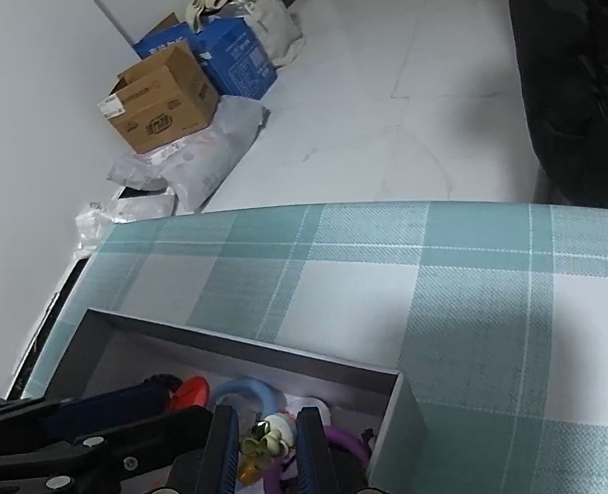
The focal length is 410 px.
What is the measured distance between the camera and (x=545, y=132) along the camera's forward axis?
327mm

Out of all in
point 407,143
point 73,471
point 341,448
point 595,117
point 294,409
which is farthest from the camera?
point 407,143

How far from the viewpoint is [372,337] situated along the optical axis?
0.202 meters

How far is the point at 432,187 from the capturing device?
82.6cm

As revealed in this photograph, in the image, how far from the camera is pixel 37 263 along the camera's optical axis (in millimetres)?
953

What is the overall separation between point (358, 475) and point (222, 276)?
0.205 m

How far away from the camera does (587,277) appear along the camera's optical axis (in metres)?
0.171

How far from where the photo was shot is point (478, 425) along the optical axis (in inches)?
6.04

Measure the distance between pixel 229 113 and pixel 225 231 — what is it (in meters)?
0.926

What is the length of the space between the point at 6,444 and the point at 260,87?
53.17 inches

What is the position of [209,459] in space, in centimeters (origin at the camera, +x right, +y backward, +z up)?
(-2.1, -8.2, -4.8)

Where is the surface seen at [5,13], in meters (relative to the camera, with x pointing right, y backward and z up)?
(-0.773, -0.765, 0.687)

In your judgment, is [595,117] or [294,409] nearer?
[294,409]

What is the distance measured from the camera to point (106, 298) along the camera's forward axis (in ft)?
1.013

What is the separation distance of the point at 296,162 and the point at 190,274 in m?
0.796

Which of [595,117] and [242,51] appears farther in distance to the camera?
[242,51]

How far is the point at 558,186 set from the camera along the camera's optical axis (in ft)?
1.197

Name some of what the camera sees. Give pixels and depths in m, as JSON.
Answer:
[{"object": "small green-and-white trinket", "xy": [273, 435], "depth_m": 0.164}]
